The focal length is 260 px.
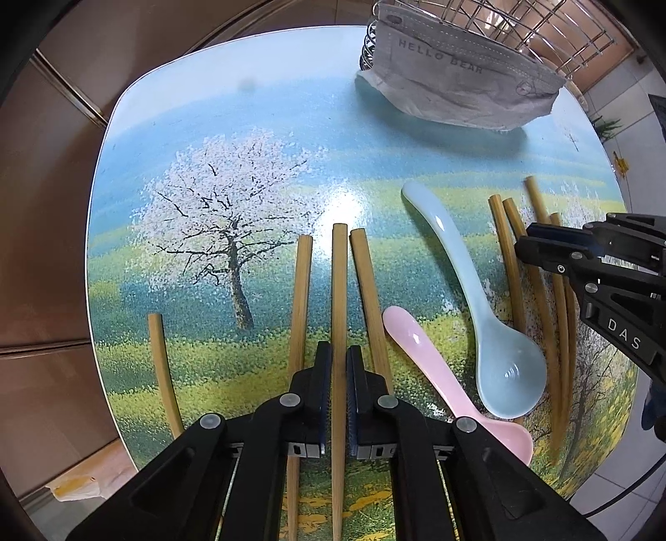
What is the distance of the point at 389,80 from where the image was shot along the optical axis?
0.386 ft

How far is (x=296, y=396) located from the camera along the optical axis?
0.081 metres

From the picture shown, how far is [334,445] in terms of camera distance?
0.431ft

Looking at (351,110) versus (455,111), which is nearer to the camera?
(455,111)

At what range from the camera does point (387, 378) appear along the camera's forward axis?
14.1 cm

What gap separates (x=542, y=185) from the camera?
149 millimetres

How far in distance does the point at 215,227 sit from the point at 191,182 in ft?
0.142

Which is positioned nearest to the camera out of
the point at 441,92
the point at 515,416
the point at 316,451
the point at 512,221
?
the point at 316,451

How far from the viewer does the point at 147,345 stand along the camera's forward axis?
0.441 feet

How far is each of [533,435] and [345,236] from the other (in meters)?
0.226

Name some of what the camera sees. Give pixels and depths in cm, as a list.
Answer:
- single chopstick (162, 366): 13.2 cm
- table (258, 125): 15.6 cm
- pale blue spoon (479, 308): 13.7 cm
- pink spoon (437, 375): 13.7 cm

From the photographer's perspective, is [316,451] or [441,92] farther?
[441,92]

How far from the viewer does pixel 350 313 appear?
0.489 ft

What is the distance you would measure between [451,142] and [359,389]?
0.585ft

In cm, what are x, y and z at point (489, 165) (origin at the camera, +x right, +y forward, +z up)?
(11.5, 15.4, 9.0)

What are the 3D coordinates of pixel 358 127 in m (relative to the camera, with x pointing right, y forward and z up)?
(0.015, 0.160, 0.112)

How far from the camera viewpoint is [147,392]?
128 mm

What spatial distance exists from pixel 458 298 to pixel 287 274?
0.109 metres
